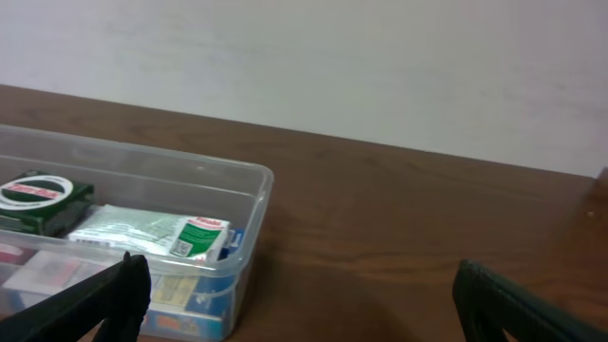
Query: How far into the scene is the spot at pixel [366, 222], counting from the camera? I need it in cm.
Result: 39.6
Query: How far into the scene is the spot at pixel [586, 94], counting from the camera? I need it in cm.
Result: 52.6
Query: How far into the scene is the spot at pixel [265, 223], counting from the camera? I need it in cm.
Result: 37.3
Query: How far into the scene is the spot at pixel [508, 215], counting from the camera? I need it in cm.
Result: 45.3
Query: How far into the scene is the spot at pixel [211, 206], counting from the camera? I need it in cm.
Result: 30.7
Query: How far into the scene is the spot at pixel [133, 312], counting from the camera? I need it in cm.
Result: 8.7
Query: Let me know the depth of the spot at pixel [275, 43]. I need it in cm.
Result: 52.7
